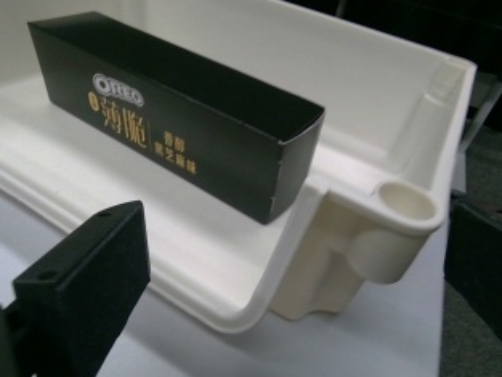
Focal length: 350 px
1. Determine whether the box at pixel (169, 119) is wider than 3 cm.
yes
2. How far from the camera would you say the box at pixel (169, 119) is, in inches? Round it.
7
